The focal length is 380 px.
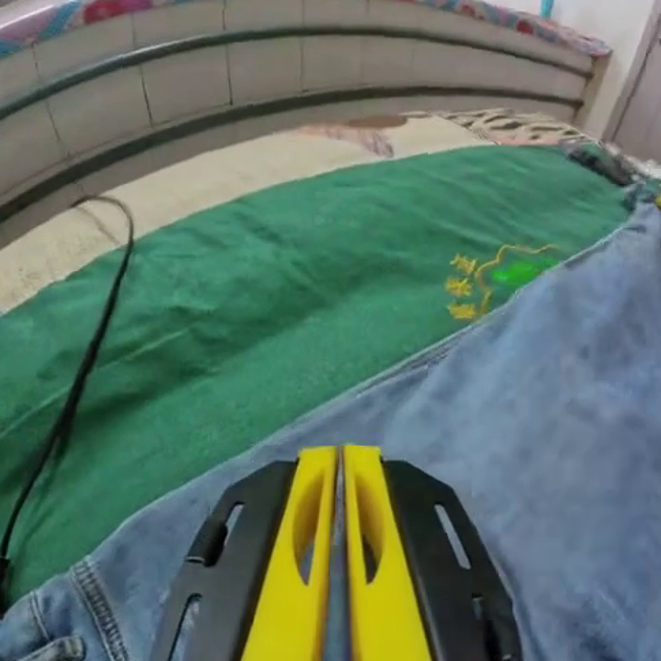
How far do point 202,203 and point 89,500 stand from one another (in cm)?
44.4

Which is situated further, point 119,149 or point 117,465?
point 119,149

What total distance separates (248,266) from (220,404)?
0.168m

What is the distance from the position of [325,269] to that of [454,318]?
5.90 inches

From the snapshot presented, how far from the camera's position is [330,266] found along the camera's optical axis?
17.32 inches

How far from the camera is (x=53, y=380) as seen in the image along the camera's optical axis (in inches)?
12.40

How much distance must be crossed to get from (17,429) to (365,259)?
40.4cm

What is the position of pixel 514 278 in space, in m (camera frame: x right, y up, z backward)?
(0.227, 0.076, -0.462)

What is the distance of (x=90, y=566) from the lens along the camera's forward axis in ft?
0.597

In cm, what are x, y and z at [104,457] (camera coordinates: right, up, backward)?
(-19.8, -9.6, -28.8)

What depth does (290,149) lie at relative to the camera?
0.710m

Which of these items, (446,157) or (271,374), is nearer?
(271,374)

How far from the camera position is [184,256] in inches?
17.09

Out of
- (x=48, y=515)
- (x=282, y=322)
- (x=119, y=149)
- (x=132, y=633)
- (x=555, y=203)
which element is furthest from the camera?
(x=119, y=149)

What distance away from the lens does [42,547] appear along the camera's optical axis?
0.745ft

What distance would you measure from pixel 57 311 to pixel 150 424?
0.193 meters

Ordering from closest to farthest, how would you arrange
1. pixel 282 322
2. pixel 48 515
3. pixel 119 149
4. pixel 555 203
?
1. pixel 48 515
2. pixel 282 322
3. pixel 555 203
4. pixel 119 149

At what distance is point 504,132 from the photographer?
92.0 cm

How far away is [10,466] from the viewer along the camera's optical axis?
0.268m

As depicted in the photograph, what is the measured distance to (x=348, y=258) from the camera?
45.0 cm

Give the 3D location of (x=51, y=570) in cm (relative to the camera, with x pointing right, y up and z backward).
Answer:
(-22.9, -16.7, -21.4)

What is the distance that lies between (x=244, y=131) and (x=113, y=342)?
1.099 metres
